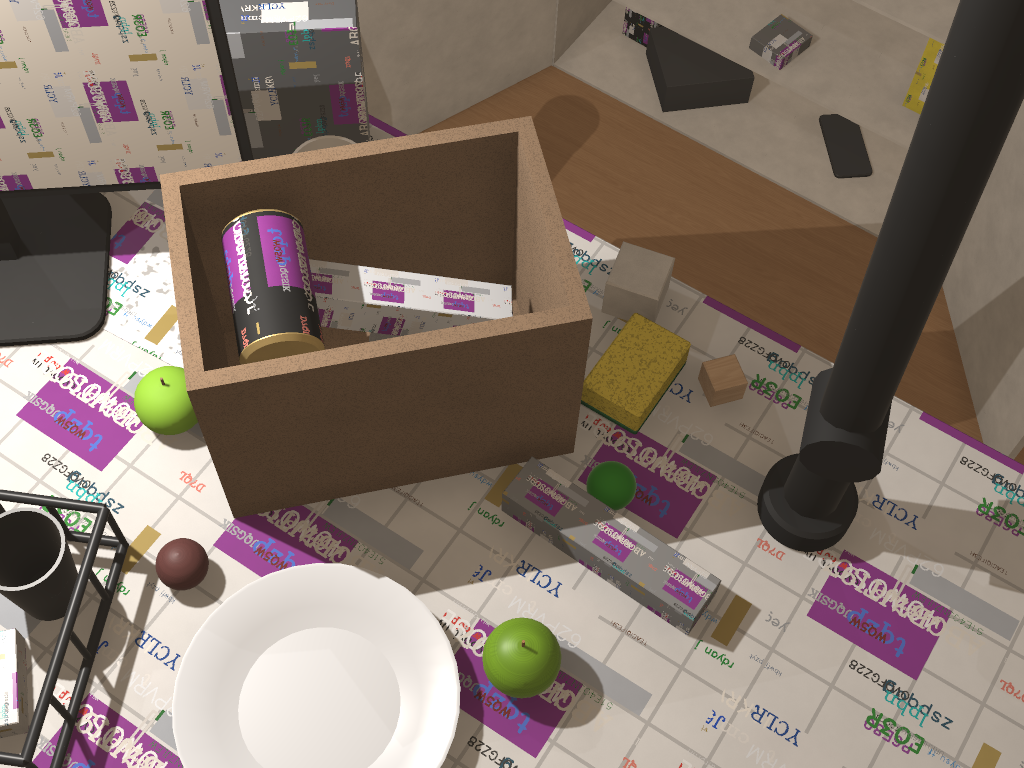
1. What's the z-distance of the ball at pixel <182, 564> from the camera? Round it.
about 1.09m
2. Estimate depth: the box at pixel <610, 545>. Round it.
about 1.11m
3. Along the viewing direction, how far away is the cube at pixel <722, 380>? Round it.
about 1.20m
